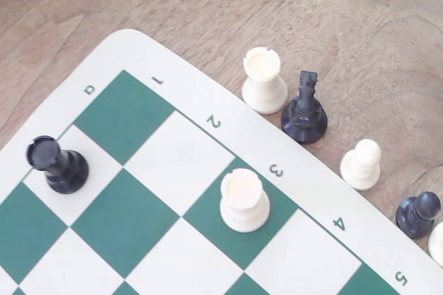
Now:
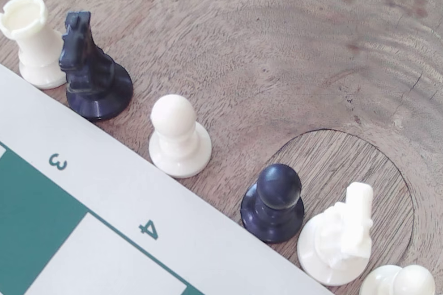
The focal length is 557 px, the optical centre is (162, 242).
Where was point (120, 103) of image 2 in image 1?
[319, 133]
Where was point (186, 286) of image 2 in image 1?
[361, 263]
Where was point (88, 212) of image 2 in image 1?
[298, 209]
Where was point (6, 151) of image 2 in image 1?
[235, 158]
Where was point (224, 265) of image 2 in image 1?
[386, 251]
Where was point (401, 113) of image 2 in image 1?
out of view
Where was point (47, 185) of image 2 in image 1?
[268, 186]
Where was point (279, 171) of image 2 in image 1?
[429, 196]
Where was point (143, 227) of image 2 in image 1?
[335, 222]
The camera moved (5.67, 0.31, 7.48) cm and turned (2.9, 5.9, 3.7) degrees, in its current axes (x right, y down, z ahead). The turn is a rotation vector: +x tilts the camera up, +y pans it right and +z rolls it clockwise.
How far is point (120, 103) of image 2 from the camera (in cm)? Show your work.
Same point in image 1: (319, 133)
Lens distortion: too large to triangulate
Depth by eye ~ 17.0 cm
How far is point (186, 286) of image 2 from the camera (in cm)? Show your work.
Same point in image 1: (361, 263)
Lens distortion: too large to triangulate
Depth by eye ~ 15.8 cm
